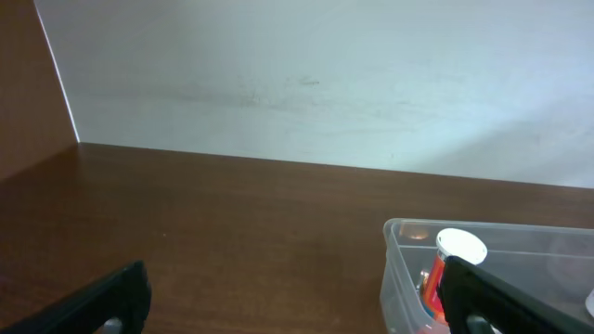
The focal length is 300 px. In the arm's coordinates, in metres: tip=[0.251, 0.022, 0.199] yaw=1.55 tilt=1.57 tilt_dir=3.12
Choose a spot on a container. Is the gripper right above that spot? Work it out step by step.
Container: at (541, 256)
Going straight down, the gripper lands: below the image
Gap right in the image ≈ 0.277 m
Gap up in the image ≈ 0.182 m
Image right, in the arm's axes = (cos(yaw), sin(yaw)) = (cos(1.55), sin(1.55)) = (0.021, 1.000)
Image up, in the arm's axes = (-sin(yaw), cos(yaw)) = (-1.000, 0.021)
Move = gap right × image right + gap up × image up = 0.277 × (0.021, 1.000) + 0.182 × (-1.000, 0.021) = (-0.176, 0.281) m
New position = tip + move = (0.251, 0.022) + (-0.176, 0.281) = (0.075, 0.303) m
Distance to move = √((-0.176)² + 0.281²) = 0.332 m
Lined up (within 0.02 m)? 0.332 ≥ 0.02, so no
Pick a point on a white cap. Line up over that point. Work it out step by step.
White cap: at (458, 242)
Going straight down, the gripper lands: below the image
Gap right in the image ≈ 0.127 m
Gap up in the image ≈ 0.109 m
Image right, in the arm's axes = (cos(yaw), sin(yaw)) = (cos(1.55), sin(1.55)) = (0.021, 1.000)
Image up, in the arm's axes = (-sin(yaw), cos(yaw)) = (-1.000, 0.021)
Move = gap right × image right + gap up × image up = 0.127 × (0.021, 1.000) + 0.109 × (-1.000, 0.021) = (-0.106, 0.129) m
New position = tip + move = (0.251, 0.022) + (-0.106, 0.129) = (0.145, 0.151) m
Distance to move = √((-0.106)² + 0.129²) = 0.167 m
Lined up already (within 0.02 m)? 0.167 ≥ 0.02, so no
